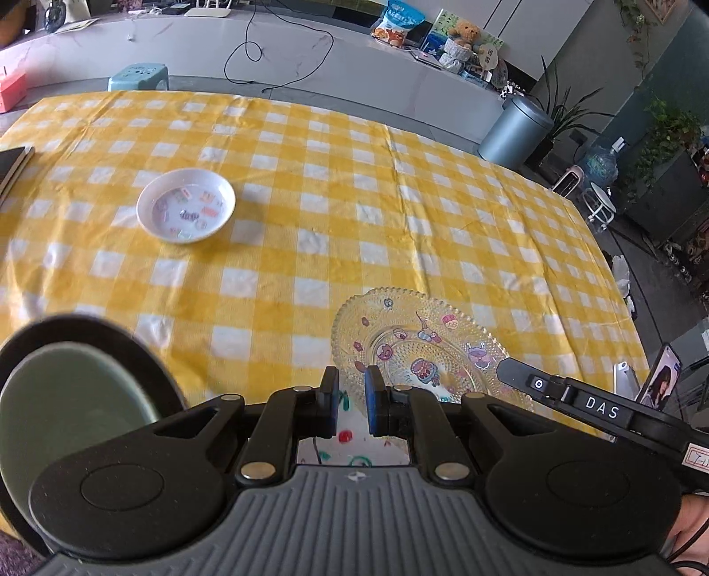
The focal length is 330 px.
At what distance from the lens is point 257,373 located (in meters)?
0.23

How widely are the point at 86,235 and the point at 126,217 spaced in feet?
0.15

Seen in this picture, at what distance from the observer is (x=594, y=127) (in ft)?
5.40

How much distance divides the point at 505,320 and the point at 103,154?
508 mm

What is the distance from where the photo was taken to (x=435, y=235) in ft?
1.24

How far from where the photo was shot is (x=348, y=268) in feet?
1.01

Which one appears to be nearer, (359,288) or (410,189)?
(359,288)

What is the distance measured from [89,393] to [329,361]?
174 millimetres

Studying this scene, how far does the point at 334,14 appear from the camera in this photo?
1.12 metres

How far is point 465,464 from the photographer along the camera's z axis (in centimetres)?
6.1

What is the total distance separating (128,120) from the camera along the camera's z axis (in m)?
0.32

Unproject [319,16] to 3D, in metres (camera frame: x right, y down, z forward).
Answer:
(-0.168, -1.293, 1.116)

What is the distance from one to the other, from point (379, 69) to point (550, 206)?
1.08 meters

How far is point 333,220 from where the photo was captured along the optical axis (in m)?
0.33

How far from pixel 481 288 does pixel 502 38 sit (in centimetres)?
172.1

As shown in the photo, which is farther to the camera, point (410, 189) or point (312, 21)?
point (312, 21)

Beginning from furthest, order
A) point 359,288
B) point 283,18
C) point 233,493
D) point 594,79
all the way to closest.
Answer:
point 594,79 > point 283,18 > point 359,288 > point 233,493

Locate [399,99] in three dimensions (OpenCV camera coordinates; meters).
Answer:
(0.208, -0.924, 1.350)

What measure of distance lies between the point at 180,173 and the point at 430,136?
4.601ft

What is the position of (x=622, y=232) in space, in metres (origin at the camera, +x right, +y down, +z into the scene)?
(2.174, -0.510, 2.002)

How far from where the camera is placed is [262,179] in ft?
1.09

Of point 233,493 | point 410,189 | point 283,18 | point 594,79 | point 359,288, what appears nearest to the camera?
point 233,493

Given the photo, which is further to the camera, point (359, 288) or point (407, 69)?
point (407, 69)
